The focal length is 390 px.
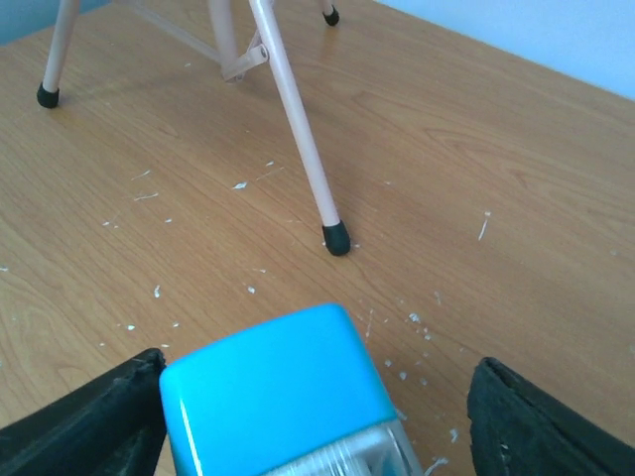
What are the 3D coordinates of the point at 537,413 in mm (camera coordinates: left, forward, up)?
(-41, 71, -33)

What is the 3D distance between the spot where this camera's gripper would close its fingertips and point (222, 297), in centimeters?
21.3

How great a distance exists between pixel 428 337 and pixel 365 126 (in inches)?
9.06

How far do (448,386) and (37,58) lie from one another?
0.598 m

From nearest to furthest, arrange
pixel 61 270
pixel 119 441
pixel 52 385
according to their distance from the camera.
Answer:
pixel 119 441 < pixel 52 385 < pixel 61 270

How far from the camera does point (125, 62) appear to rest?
48.0cm

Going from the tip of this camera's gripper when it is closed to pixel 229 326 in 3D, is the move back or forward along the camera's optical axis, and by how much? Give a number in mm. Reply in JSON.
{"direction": "forward", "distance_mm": 186}

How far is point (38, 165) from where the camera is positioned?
37.8 cm

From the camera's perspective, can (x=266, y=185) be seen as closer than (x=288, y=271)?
No

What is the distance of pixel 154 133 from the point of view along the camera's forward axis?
40.4 centimetres

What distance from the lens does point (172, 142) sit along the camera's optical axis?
0.395m

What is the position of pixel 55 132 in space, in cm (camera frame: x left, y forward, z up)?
(27.7, 40.6, 11.0)

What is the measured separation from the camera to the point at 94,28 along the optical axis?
530mm

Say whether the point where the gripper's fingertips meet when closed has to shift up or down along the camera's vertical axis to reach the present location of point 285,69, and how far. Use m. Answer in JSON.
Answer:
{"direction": "up", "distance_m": 0.145}

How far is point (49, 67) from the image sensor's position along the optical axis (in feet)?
1.283

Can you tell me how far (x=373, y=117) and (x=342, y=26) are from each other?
7.75 inches

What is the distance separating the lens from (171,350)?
0.271 m

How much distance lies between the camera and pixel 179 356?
269 millimetres

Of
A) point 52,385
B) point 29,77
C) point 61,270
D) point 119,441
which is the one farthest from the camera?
point 29,77

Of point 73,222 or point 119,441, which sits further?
point 73,222

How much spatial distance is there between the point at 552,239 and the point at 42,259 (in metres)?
0.424

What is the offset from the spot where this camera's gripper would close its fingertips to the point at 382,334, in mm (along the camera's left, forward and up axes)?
(-45, 182, -38)

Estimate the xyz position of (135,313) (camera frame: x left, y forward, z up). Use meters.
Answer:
(0.135, 0.287, -0.058)

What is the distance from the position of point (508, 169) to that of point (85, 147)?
421 millimetres

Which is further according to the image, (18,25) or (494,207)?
(18,25)

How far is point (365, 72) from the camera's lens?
1.517 feet

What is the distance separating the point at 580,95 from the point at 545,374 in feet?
1.120
